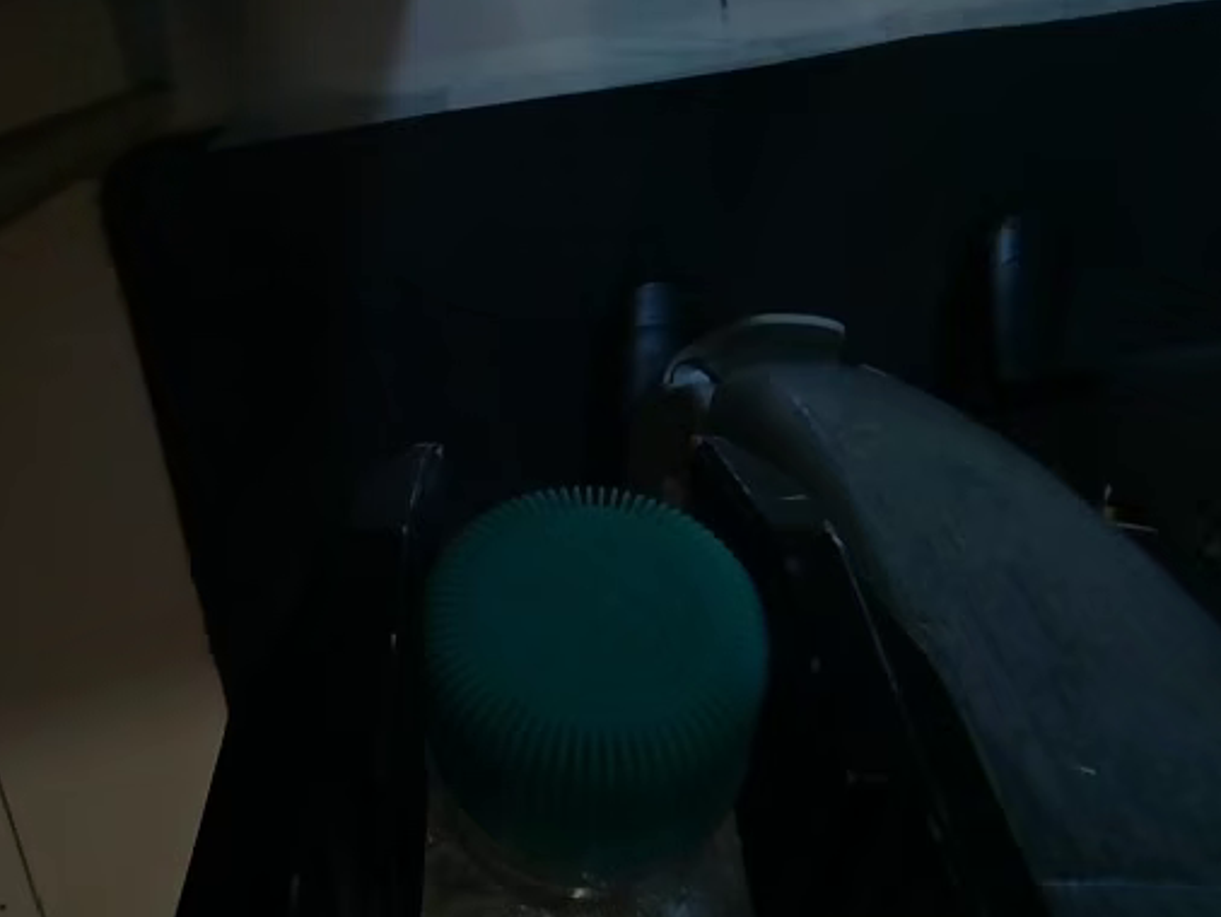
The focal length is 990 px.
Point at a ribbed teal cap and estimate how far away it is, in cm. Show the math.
Position in the image: (597, 659)
Endpoints: (596, 491), (596, 879)
Apparent span = 879 - 491 = 388 px
Real span: about 3.0 cm
Depth = focal length * real span / apparent span = 990 * 3.0 / 388 = 7.7 cm
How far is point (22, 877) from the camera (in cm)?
74.7
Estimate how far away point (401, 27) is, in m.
0.599
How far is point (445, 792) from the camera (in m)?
0.079
